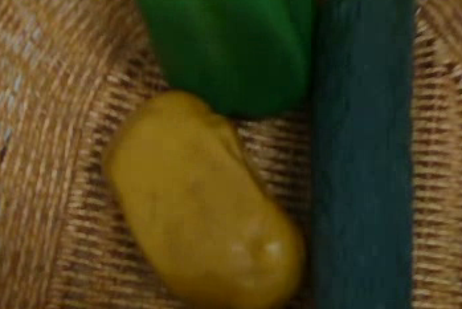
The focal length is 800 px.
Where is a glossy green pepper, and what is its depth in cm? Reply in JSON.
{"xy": [227, 3], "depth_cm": 27.7}
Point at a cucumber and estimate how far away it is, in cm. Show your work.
Position in the image: (362, 223)
Endpoints: (312, 207), (410, 205)
Apparent size = √((410 − 312)² + (207 − 205)²) = 98 px
Real size ≈ 3.5 cm
Distance = focal length × real size / apparent size = 800 × 3.5 / 98 = 28.6 cm
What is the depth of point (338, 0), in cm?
31.6
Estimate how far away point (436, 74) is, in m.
0.345
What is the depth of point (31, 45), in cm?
33.5
